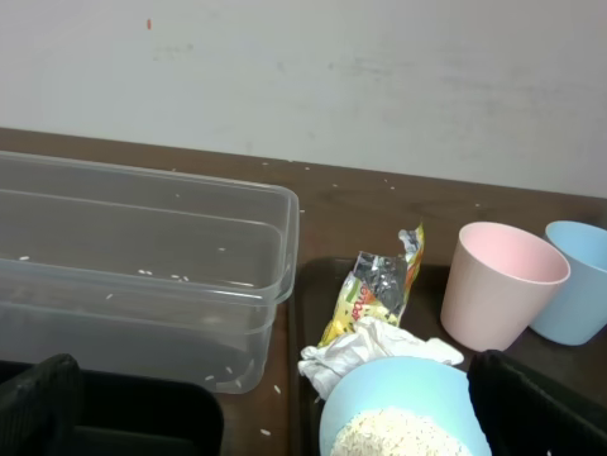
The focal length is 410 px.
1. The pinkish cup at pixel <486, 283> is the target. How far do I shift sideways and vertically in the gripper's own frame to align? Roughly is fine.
14 centimetres right, then 9 centimetres down
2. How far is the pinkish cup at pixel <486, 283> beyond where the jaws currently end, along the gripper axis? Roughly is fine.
Roughly 17 centimetres
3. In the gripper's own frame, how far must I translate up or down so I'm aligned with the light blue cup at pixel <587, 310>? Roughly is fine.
12 centimetres down
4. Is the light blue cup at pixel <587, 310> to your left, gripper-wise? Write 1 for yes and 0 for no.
0
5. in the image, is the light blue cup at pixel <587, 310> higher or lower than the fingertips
Higher
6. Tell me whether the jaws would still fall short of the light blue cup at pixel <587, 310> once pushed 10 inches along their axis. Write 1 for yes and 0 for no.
0
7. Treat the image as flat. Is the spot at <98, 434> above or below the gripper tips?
Below
